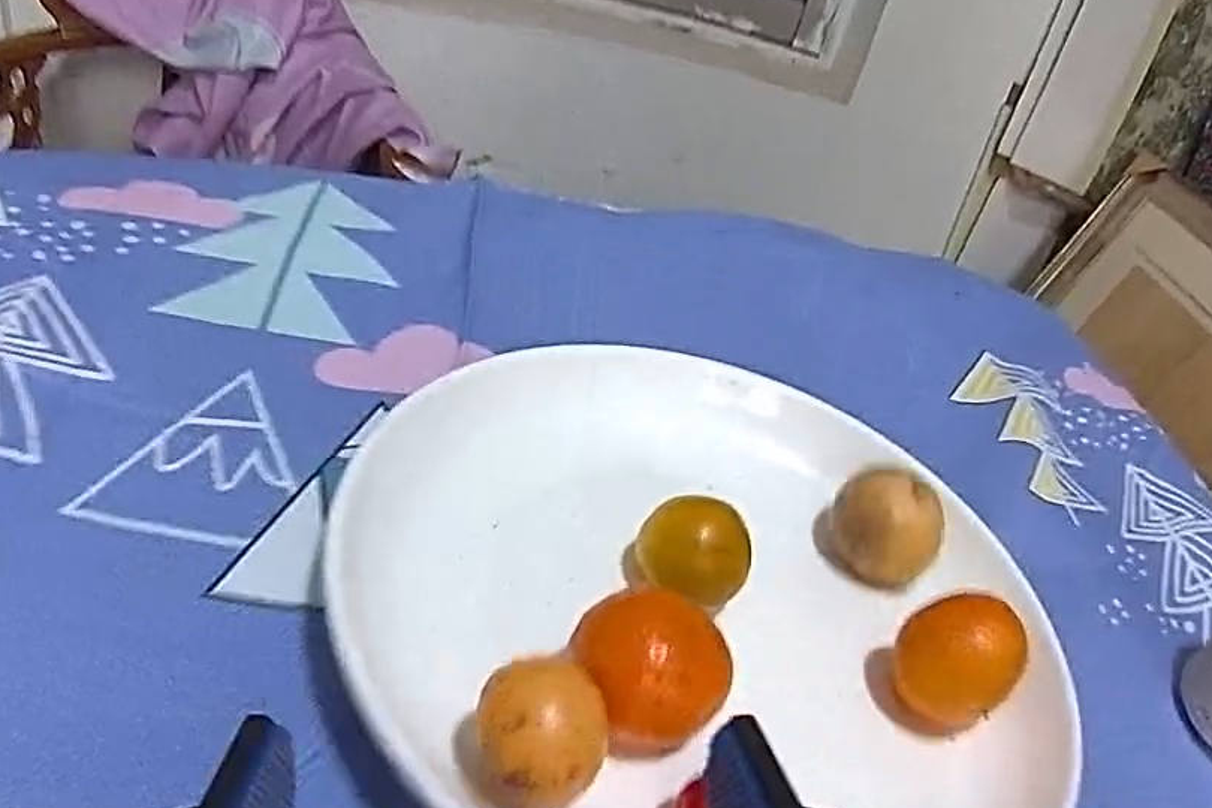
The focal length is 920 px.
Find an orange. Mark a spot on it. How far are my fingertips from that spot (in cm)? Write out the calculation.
Where the fingertips would meet: at (496, 749), depth ≈ 13.1 cm
Orange: at (648, 648), depth ≈ 23.8 cm
Forward = object depth - fingertip depth = 23.8 - 13.1 = 10.7 cm
Right of the fingertips ≈ 4.0 cm
Down from the fingertips ≈ 0.2 cm
Total distance = √(forward² + right² + down²) = √(10.7² + 4.0² + 0.2²) = 11.4 cm
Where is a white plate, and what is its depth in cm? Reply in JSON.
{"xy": [491, 506], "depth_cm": 31.9}
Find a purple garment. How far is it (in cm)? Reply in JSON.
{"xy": [283, 81], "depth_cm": 87.8}
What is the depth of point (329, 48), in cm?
88.5
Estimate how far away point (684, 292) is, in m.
0.48
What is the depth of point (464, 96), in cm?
122.5
